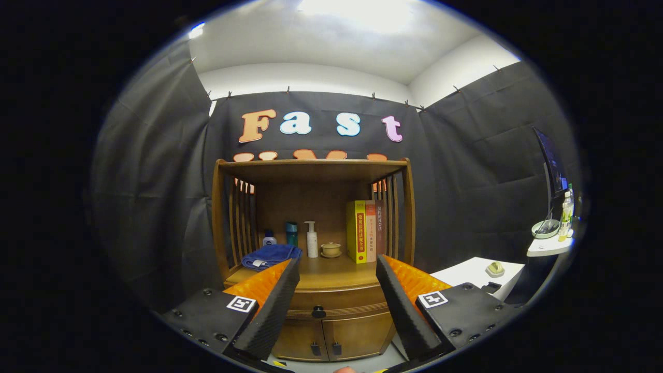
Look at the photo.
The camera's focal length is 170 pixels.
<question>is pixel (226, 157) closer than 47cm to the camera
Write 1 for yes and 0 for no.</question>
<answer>0</answer>
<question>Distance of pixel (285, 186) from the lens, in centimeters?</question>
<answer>76.8cm</answer>
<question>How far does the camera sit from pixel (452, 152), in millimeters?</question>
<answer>1274mm</answer>
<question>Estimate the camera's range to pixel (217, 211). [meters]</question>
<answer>0.406m</answer>
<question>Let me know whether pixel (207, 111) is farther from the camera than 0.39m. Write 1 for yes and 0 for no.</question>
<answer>1</answer>
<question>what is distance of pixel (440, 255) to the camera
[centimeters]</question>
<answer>127.3cm</answer>
